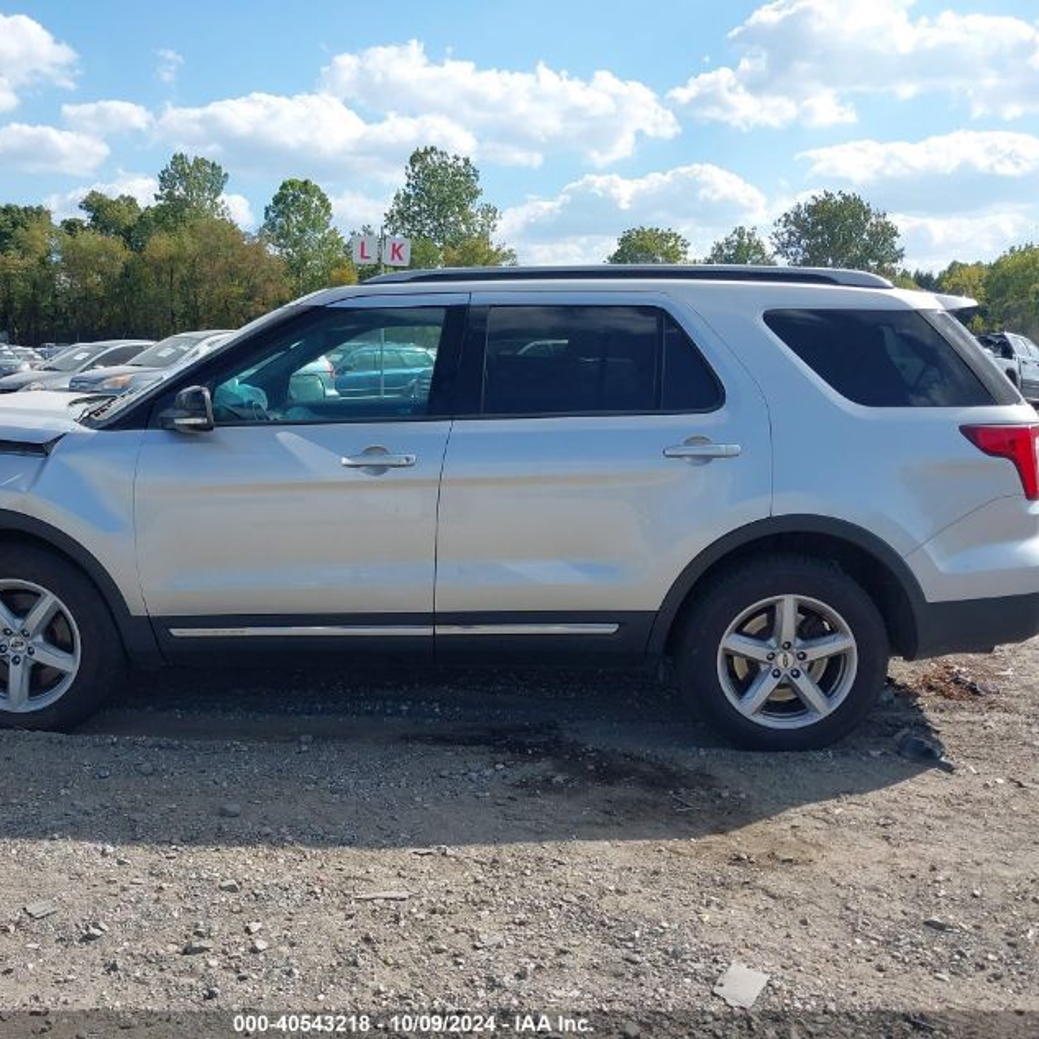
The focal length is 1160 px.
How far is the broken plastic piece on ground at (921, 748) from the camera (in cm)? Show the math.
Edges: (896, 749), (954, 765)
Real size ≈ 25.4 cm
Size in the image = √((954 − 896)² + (765 − 749)²) = 60 px
Distance = focal length × real size ÷ size in the image = 1160 × 25.4 ÷ 60 = 491.1 cm
